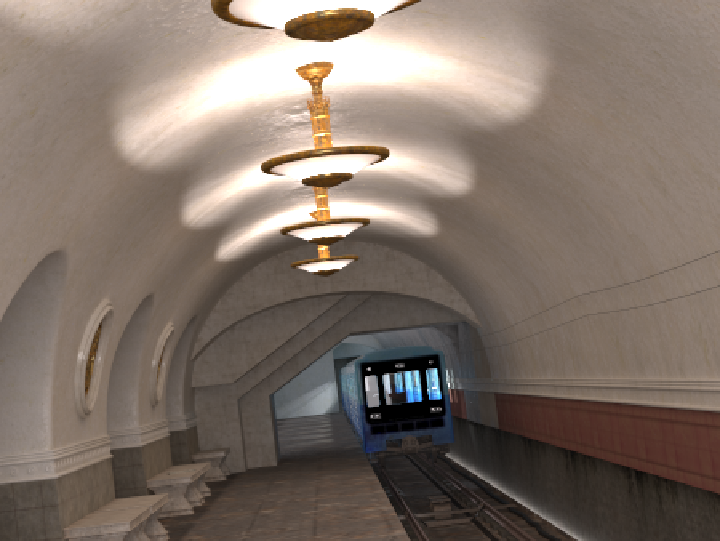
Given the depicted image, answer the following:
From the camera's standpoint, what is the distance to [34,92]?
8076 mm

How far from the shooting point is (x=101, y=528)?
12678 mm

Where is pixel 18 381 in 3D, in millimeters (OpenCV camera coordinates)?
(-3077, 1001, 12623)

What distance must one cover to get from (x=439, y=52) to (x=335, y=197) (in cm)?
884

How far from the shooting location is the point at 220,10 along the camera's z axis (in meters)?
6.20

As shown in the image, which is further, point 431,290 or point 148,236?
point 431,290

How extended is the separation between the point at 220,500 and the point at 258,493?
666 mm

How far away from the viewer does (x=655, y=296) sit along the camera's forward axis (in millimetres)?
12549

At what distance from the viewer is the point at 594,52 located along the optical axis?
9152mm

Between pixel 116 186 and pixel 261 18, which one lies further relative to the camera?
pixel 116 186

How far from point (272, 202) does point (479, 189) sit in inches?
142

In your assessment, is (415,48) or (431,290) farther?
(431,290)

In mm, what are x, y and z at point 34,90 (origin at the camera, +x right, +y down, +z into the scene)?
(-1861, -1028, 8052)

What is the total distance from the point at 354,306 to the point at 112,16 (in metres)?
19.2

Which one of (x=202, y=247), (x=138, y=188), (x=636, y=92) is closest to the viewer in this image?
(x=636, y=92)

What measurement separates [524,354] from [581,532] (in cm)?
337

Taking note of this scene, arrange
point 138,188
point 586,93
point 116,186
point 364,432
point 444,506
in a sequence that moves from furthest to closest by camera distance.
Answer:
1. point 364,432
2. point 444,506
3. point 138,188
4. point 116,186
5. point 586,93

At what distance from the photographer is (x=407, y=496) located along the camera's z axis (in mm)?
30364

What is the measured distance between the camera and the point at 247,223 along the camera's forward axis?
63.1 feet

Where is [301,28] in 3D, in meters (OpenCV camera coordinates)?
(-0.25, -1.04, 6.14)

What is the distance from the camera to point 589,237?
45.0ft

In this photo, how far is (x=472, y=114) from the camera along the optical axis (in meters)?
12.4

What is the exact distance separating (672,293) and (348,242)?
13.8 m
